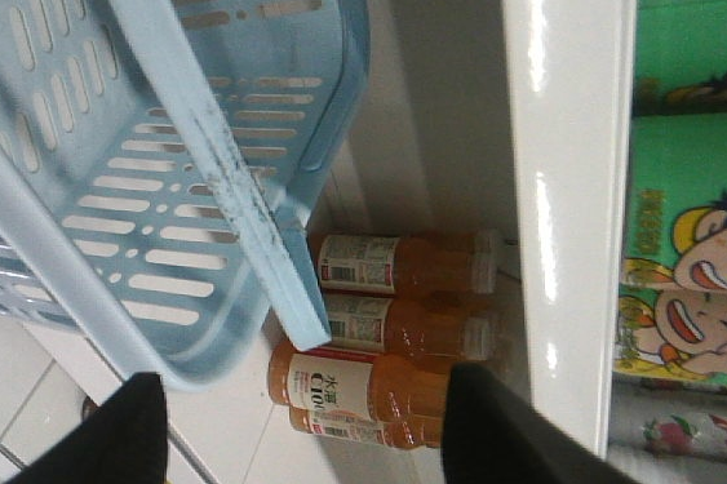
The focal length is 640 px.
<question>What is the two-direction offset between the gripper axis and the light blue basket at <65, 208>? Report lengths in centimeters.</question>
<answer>Left 13.7 centimeters, then down 4.2 centimeters</answer>
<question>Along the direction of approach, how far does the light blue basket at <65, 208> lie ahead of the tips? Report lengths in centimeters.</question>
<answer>Around 26.1 centimeters</answer>
